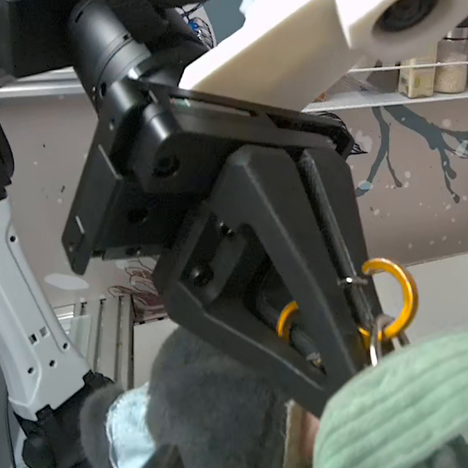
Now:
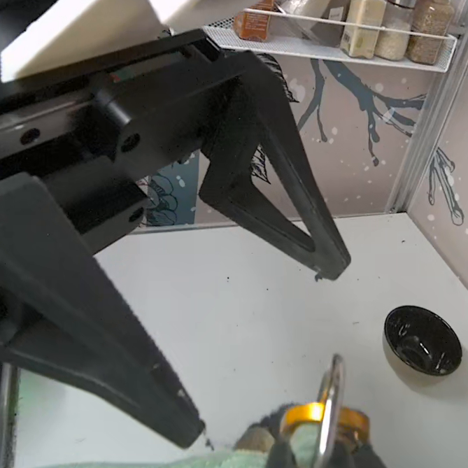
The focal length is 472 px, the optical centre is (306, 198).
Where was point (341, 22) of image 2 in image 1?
[396, 66]
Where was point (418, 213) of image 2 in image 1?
out of view
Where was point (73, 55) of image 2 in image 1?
moved
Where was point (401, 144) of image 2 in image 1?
out of view
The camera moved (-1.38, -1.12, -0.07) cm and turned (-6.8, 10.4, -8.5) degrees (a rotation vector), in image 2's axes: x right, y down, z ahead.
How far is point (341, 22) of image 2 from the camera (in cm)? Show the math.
Match in image 1: (396, 66)
Lens distortion: small, but non-square pixels can throw off triangulation
Depth: about 69.4 cm
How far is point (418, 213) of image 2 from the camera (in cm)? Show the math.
Match in image 1: out of view, so can't triangulate
Depth: about 104.4 cm
